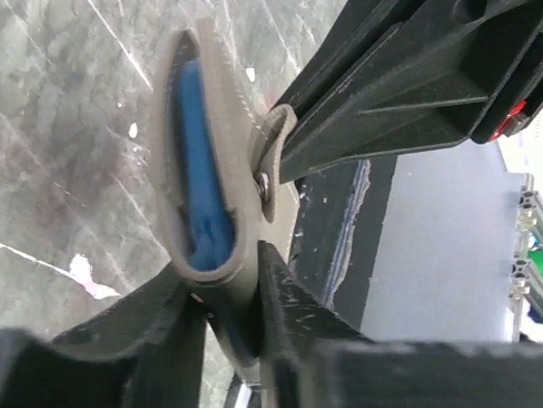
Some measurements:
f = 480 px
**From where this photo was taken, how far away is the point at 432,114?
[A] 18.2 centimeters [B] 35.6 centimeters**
[A] 18.2 centimeters

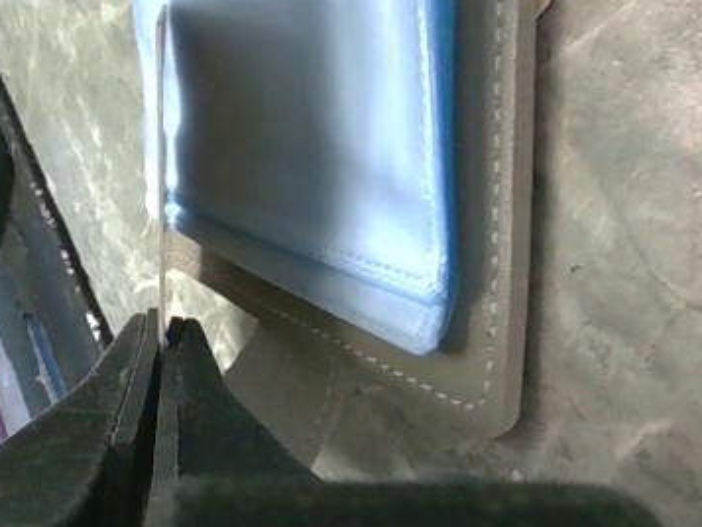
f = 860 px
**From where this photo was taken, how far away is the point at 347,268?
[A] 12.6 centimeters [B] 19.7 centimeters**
[A] 12.6 centimeters

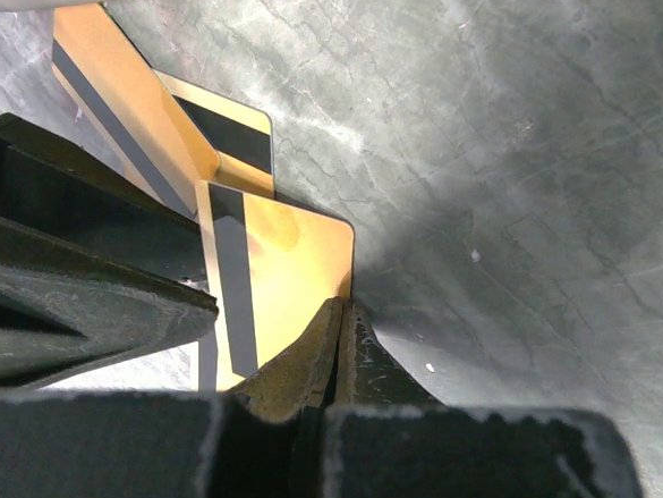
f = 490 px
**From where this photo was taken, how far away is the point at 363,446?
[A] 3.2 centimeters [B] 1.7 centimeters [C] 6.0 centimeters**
[A] 3.2 centimeters

